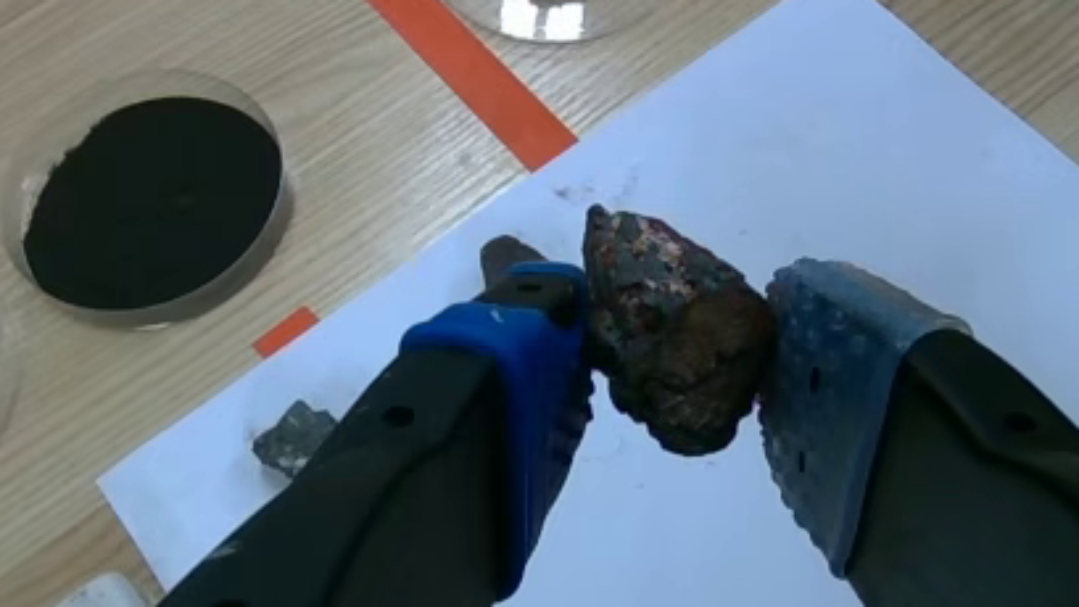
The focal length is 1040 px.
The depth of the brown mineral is 129 mm.
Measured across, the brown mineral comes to 26 mm.
